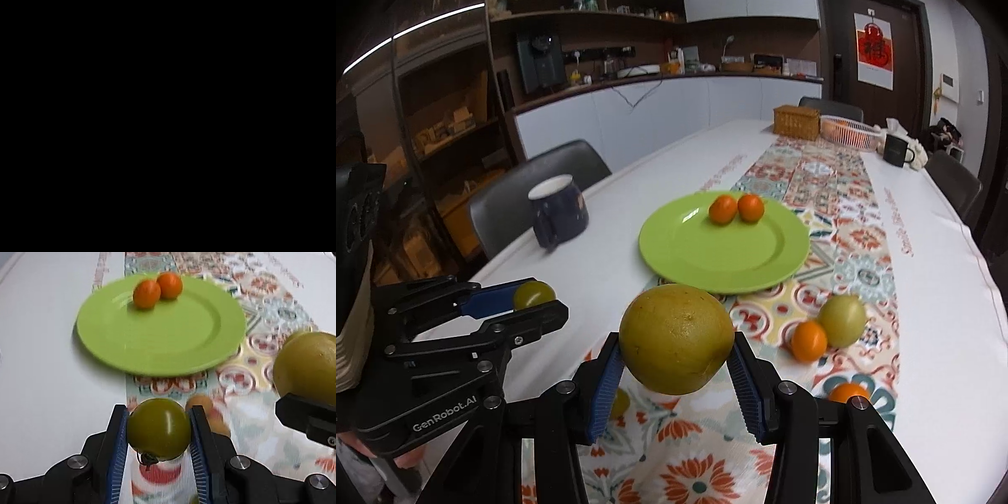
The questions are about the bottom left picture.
the small green tomato at pixel (158, 428) depth (from camera): 3.9 inches
the small green tomato at pixel (158, 428) grip opening: 1.0 inches
distance camera to the lime green plate at pixel (161, 349): 12.4 inches
Euclidean distance the lime green plate at pixel (161, 349) to the small green tomato at pixel (158, 428): 8.5 inches
